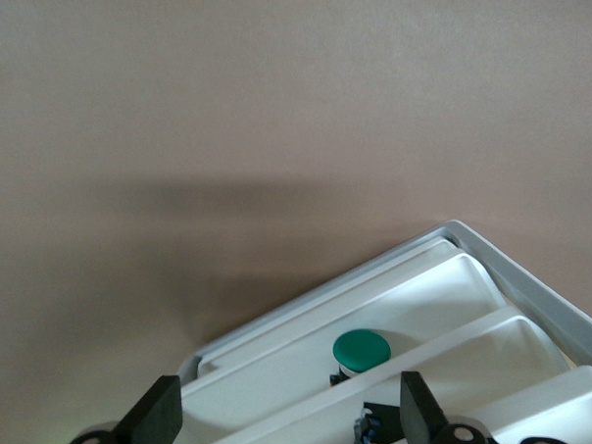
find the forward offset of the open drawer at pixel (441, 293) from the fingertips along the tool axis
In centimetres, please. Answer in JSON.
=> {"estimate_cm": 9.3}
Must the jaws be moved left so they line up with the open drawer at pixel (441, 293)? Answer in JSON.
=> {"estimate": false}
